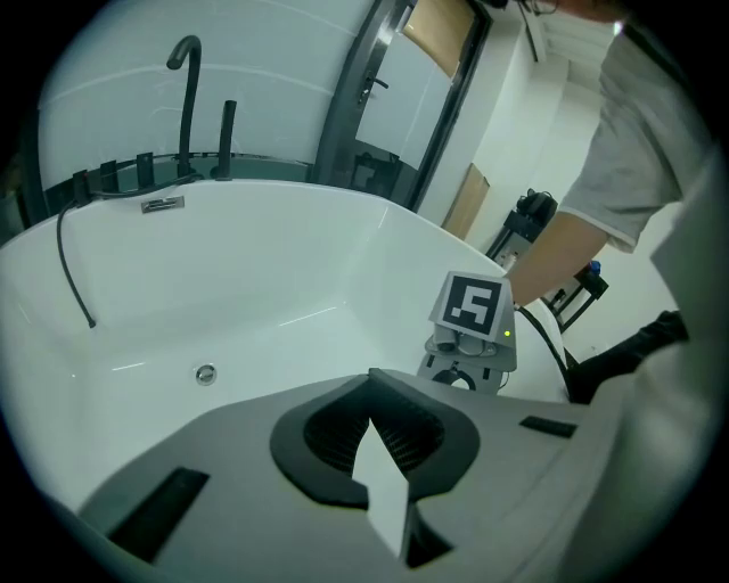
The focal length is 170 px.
The additional distance from the camera to the point at (439,359), beyond the point at (497,297), is 44 mm.
From the viewpoint of this photo, the point at (404,197) is 1264 mm away.
By my estimate, the point at (342,370) is 489 mm from the camera.
Looking at the point at (308,182) and the point at (287,353), the camera sits closer to the point at (287,353).
Relative to the camera, the point at (365,128) sits at a depth of 709 mm.
